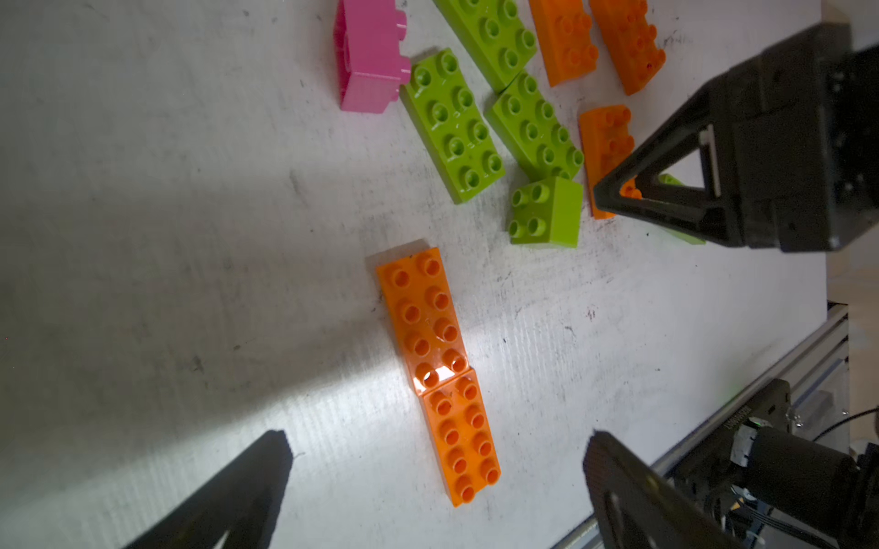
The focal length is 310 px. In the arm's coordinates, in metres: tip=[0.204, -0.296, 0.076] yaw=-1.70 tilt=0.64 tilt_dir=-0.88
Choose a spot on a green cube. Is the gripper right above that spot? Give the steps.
Green cube: at (547, 202)
Spot straight below the gripper: (380, 382)
Error right in the picture ≈ 0.077 m
Error up in the picture ≈ 0.083 m
Picture right, in the arm's axes = (cos(yaw), sin(yaw)) = (cos(-1.70), sin(-1.70)) = (-0.129, -0.992)
Picture up, in the arm's axes = (-sin(yaw), cos(yaw)) = (0.992, -0.129)
Move = error right × picture right + error up × picture up = 0.077 × (-0.129, -0.992) + 0.083 × (0.992, -0.129) = (0.072, -0.087) m
New position = tip + move = (0.204, -0.296) + (0.072, -0.087) = (0.276, -0.383) m
Distance to move = √(0.072² + (-0.087)²) = 0.113 m
Lined up (within 0.02 m)? 0.113 ≥ 0.02, so no
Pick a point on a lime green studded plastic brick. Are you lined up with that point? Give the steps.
Lime green studded plastic brick: at (523, 121)
Spot straight below the gripper: (380, 382)
Error right in the picture ≈ 0.075 m
Error up in the picture ≈ 0.127 m
Picture right, in the arm's axes = (cos(yaw), sin(yaw)) = (cos(-1.70), sin(-1.70)) = (-0.129, -0.992)
Picture up, in the arm's axes = (-sin(yaw), cos(yaw)) = (0.992, -0.129)
Move = error right × picture right + error up × picture up = 0.075 × (-0.129, -0.992) + 0.127 × (0.992, -0.129) = (0.116, -0.091) m
New position = tip + move = (0.204, -0.296) + (0.116, -0.091) = (0.320, -0.387) m
Distance to move = √(0.116² + (-0.091)²) = 0.147 m
Lined up (within 0.02 m)? 0.147 ≥ 0.02, so no
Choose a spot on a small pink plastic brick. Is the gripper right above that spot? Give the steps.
Small pink plastic brick: at (371, 24)
Spot straight below the gripper: (380, 382)
Error right in the picture ≈ -0.013 m
Error up in the picture ≈ 0.136 m
Picture right, in the arm's axes = (cos(yaw), sin(yaw)) = (cos(-1.70), sin(-1.70)) = (-0.129, -0.992)
Picture up, in the arm's axes = (-sin(yaw), cos(yaw)) = (0.992, -0.129)
Move = error right × picture right + error up × picture up = -0.013 × (-0.129, -0.992) + 0.136 × (0.992, -0.129) = (0.137, -0.005) m
New position = tip + move = (0.204, -0.296) + (0.137, -0.005) = (0.341, -0.301) m
Distance to move = √(0.137² + (-0.005)²) = 0.137 m
Lined up (within 0.02 m)? 0.137 ≥ 0.02, so no
